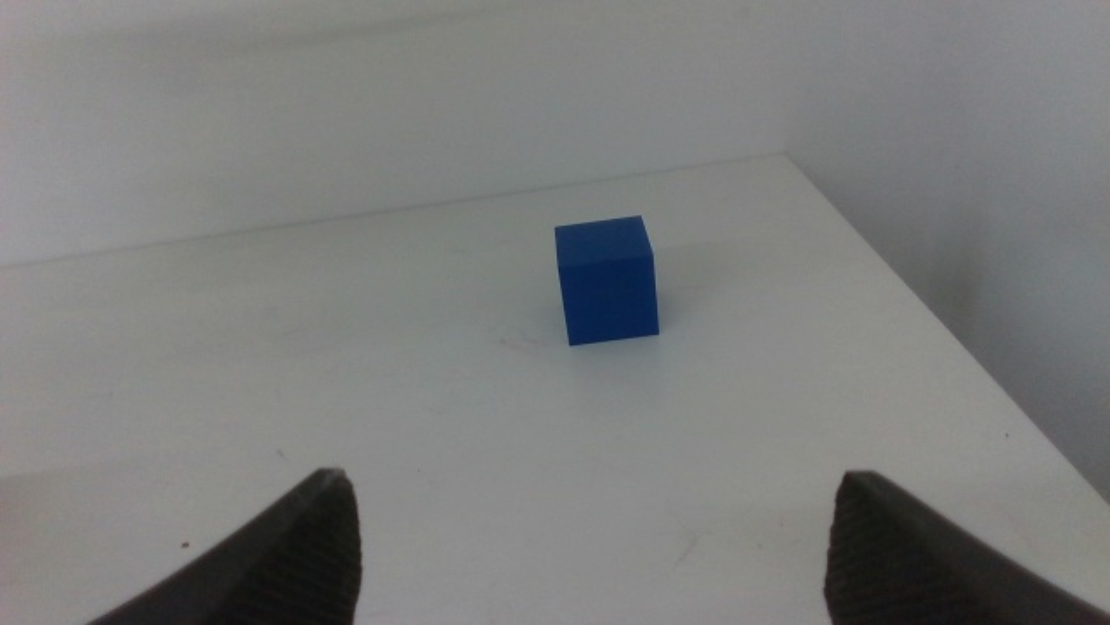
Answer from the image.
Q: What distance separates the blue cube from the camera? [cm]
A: 41.5 cm.
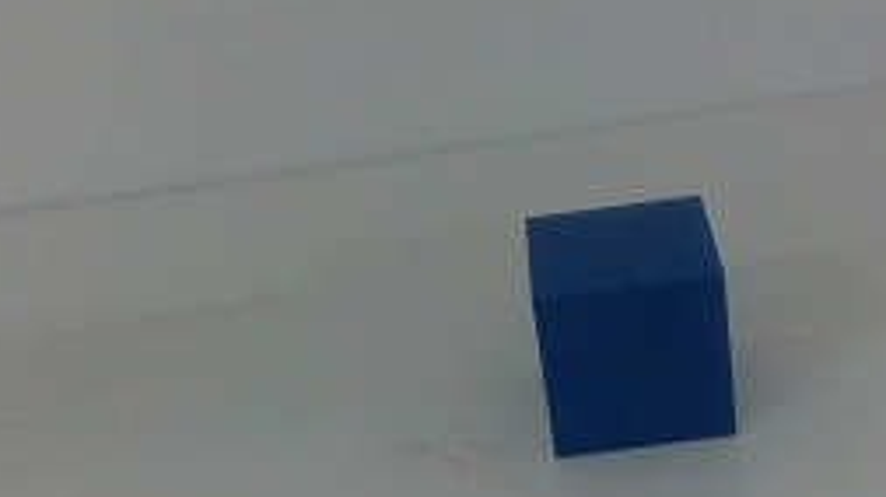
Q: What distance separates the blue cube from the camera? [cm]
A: 41.4 cm.
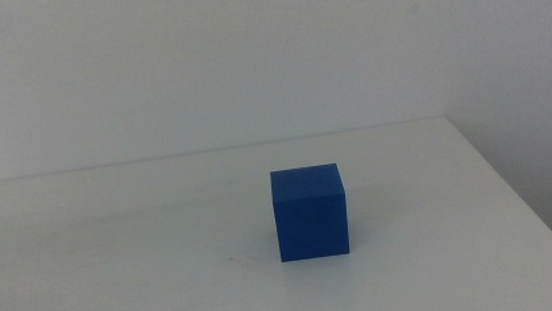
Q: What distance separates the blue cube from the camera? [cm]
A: 41.4 cm.
